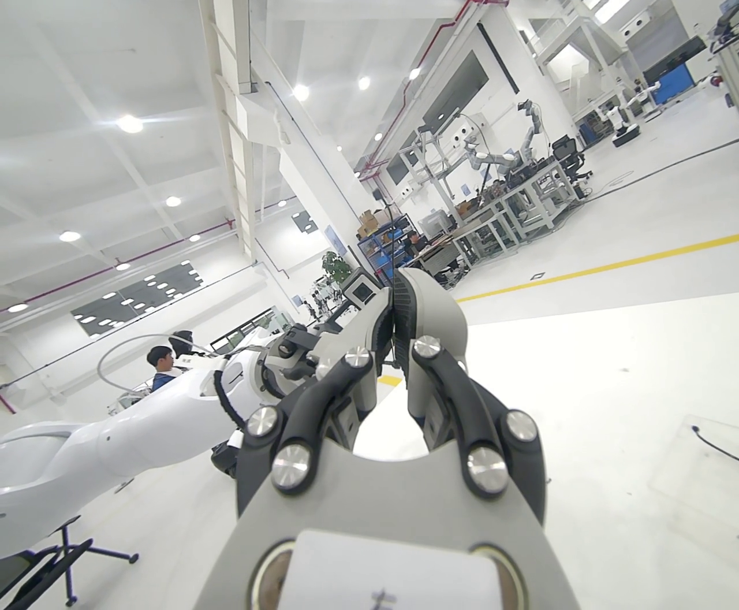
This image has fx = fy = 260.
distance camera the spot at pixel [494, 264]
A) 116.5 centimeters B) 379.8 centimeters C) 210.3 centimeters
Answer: B) 379.8 centimeters
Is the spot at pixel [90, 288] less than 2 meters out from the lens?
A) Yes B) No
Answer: B) No
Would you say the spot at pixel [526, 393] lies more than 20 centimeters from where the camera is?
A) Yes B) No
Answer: A) Yes
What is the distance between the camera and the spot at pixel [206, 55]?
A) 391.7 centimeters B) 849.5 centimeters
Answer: A) 391.7 centimeters
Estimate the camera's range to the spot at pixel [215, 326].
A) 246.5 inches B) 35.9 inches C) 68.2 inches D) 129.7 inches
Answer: A) 246.5 inches
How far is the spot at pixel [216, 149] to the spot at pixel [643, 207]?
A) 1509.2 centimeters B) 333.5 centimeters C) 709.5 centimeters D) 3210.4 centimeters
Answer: C) 709.5 centimeters
